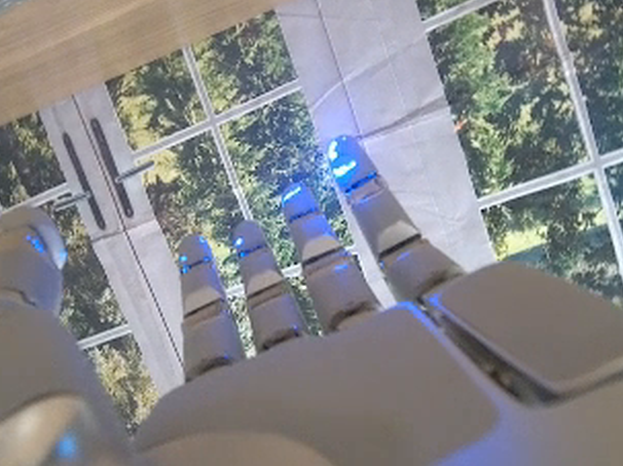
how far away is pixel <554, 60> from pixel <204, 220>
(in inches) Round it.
17 inches
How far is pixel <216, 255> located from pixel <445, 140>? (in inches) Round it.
12 inches
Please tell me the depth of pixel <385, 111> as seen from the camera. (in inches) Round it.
21 inches
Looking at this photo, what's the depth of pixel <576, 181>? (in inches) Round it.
21 inches
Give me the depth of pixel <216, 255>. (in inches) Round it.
23 inches
